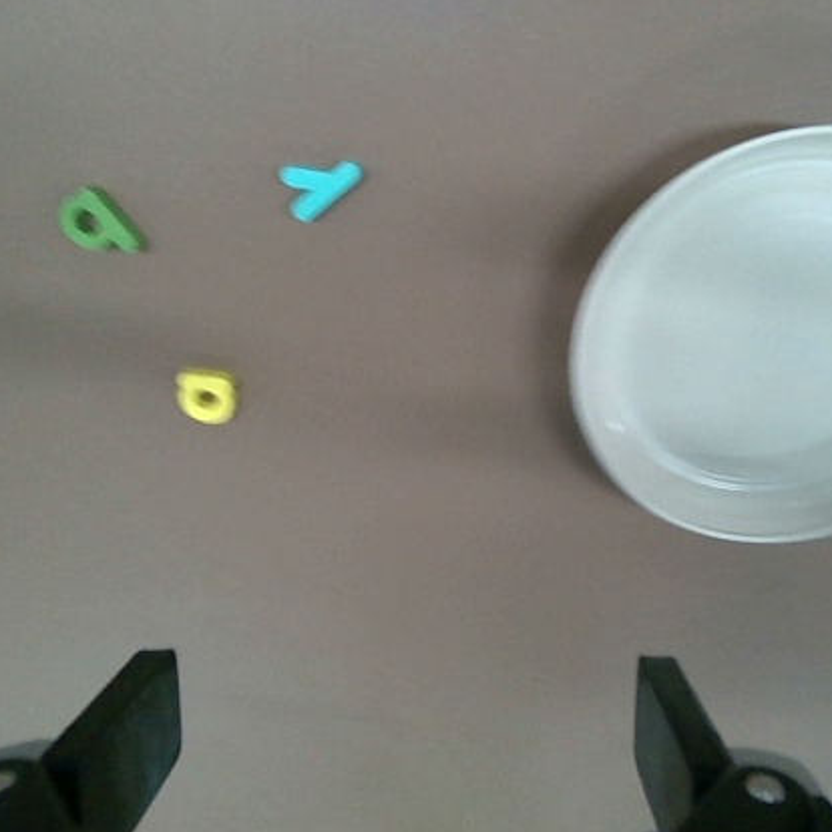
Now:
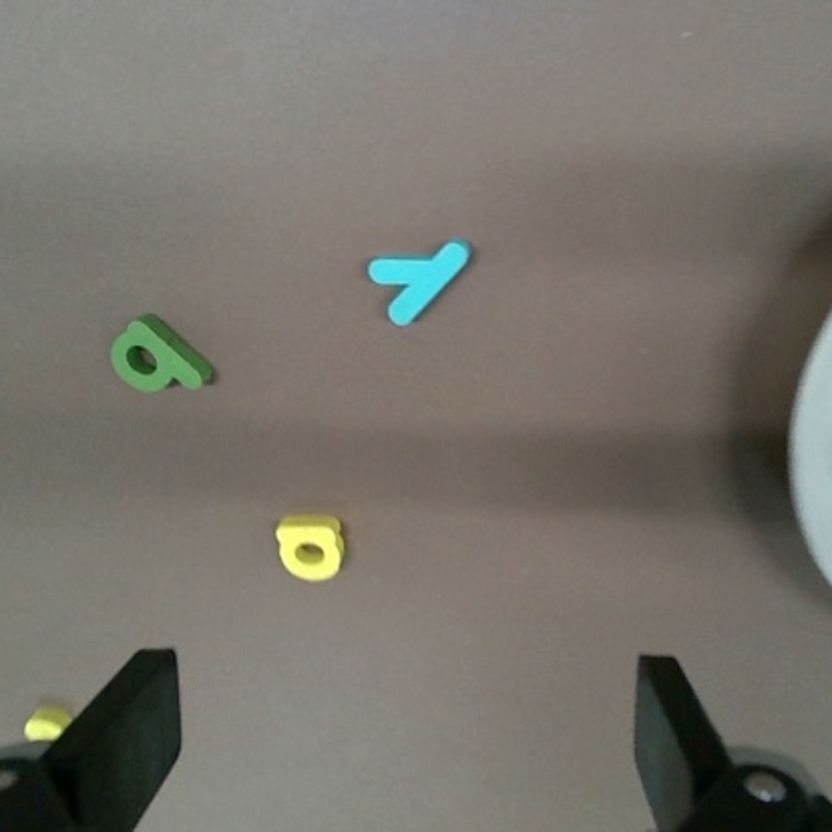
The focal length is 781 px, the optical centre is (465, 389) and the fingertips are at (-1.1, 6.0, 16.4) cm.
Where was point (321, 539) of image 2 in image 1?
[218, 389]
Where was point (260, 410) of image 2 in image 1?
[179, 278]
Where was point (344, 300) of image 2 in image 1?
[258, 195]
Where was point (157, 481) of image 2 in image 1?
[85, 327]
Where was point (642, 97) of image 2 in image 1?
[498, 76]
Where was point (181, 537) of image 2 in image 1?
[99, 377]
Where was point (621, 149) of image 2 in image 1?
[479, 112]
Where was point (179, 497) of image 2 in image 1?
[102, 343]
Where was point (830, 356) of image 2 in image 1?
[605, 287]
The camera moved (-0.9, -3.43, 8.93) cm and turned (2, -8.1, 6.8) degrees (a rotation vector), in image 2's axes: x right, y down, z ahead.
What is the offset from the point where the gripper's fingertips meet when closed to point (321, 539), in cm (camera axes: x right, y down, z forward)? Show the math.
In image 1: (218, 389)
Lens distortion: small
Corrected for the turn = (218, 389) rotated by (-2, 8.1, -6.8) degrees = (338, 438)
Parallax in y = 438 - 539 = -101 px
Pixels from centre = 438 - 389 = 49 px
Depth = (focal length * move down - pixels from centre * move ahead) / parallax = (781 * (-3.43) - 49 * 8.93) / (-101) = (-2678.83 - 437.57) / (-101) = -3116.4 / (-101) = 30.9 cm
Right of the camera = (x - centre x) * depth / focal length = (321 - 465) * 30.9 / 781 = -5.7 cm
Down from the camera = (y - centre y) * depth / focal length = (539 - 389) * 30.9 / 781 = 5.9 cm
Offset = (right, down, depth) - fingertips = (-5.7, 5.9, 30.9) - (-1.1, 6.0, 16.4) = (-4.6, -0.1, 14.5) cm
Between the fingers? no
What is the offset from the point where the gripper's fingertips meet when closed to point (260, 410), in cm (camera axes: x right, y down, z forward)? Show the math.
In image 1: (179, 278)
Lens distortion: small
Corrected for the turn = (179, 278) rotated by (-2, 8.1, -6.8) degrees = (290, 336)
Parallax in y = 336 - 410 = -74 px
Pixels from centre = 336 - 389 = -53 px
Depth = (focal length * move down - pixels from centre * move ahead) / parallax = (781 * (-3.43) - (-53) * 8.93) / (-74) = (-2678.83 - (-473.29)) / (-74) = -2205.54 / (-74) = 29.8 cm
Right of the camera = (x - centre x) * depth / focal length = (260 - 465) * 29.8 / 781 = -7.8 cm
Down from the camera = (y - centre y) * depth / focal length = (410 - 389) * 29.8 / 781 = 0.8 cm
Offset = (right, down, depth) - fingertips = (-7.8, 0.8, 29.8) - (-1.1, 6.0, 16.4) = (-6.7, -5.2, 13.4) cm
Between the fingers? no
